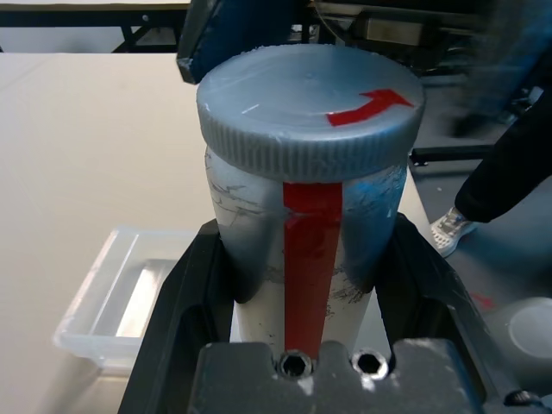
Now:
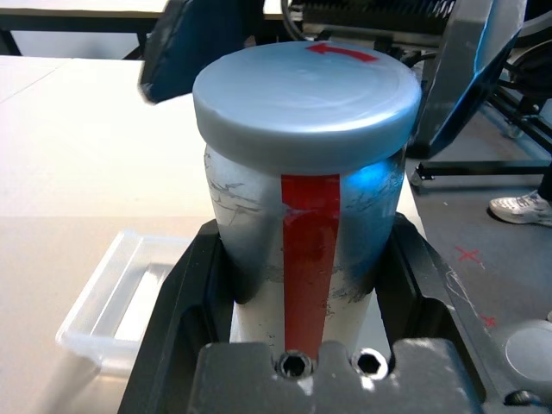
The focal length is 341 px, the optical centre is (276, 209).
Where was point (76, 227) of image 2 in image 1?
[69, 225]
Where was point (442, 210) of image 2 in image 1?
[436, 196]
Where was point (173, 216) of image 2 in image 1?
[169, 210]
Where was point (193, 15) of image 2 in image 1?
moved
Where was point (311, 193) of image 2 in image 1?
moved
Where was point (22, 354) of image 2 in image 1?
[19, 358]
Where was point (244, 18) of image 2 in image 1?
moved
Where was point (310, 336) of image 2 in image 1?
moved
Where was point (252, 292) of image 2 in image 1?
on the gripper
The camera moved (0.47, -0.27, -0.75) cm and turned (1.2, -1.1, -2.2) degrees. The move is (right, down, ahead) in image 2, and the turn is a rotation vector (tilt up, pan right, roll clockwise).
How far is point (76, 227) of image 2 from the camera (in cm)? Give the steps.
In image 1: (69, 225)
Lens distortion: small
With the camera's turn undone = (69, 225) rotated by (-1.2, 1.1, 2.2) degrees = (77, 224)
Shift in y = 224 − 227 = -3 px, too small to triangulate
Depth by eye ≈ 32.0 cm
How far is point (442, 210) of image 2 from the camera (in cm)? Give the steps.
In image 1: (436, 196)
Lens distortion: small
With the camera's turn undone = (436, 196) rotated by (-1.2, 1.1, 2.2) degrees = (444, 209)
Shift in x = 444 − 442 = 2 px, too small to triangulate
Depth by eye ≈ 140.2 cm
